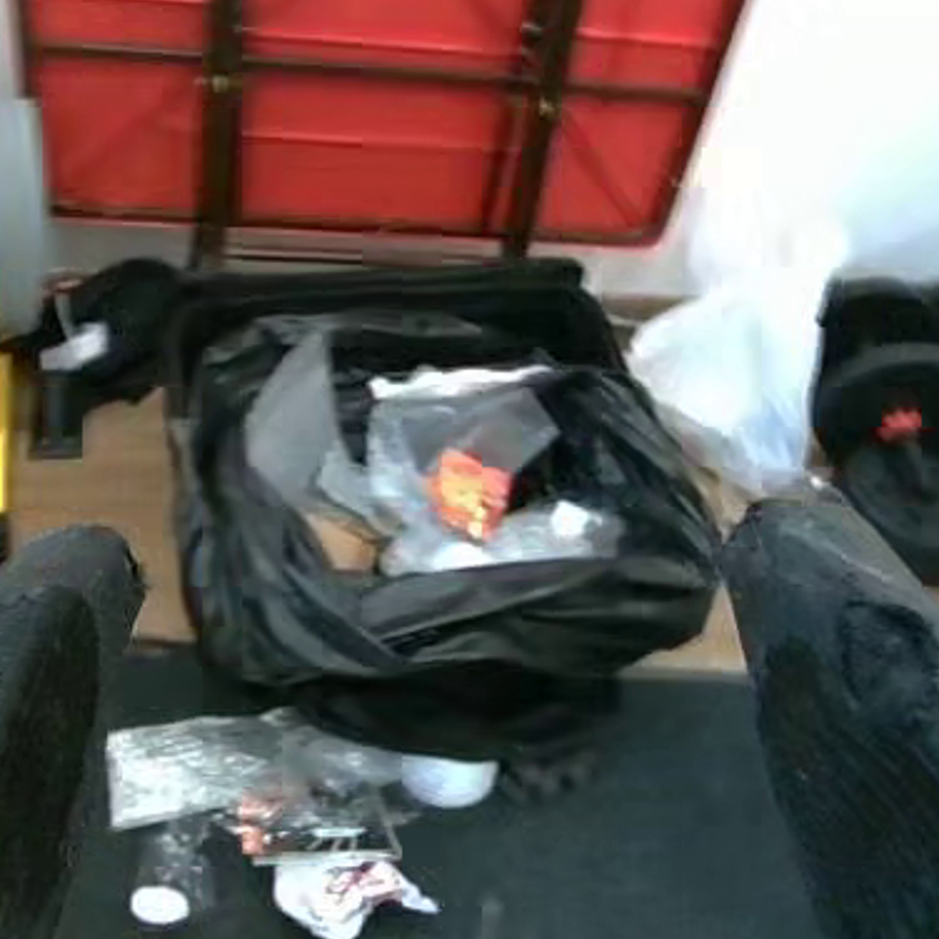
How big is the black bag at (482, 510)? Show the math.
Real size ≈ 47.4 cm
Opposite edges: (178, 525), (699, 501)
Size in pixels = √((699 - 178)² + (525 - 501)²) = 522 px
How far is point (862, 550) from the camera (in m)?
0.083
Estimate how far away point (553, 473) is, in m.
1.028
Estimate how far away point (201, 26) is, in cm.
113.9
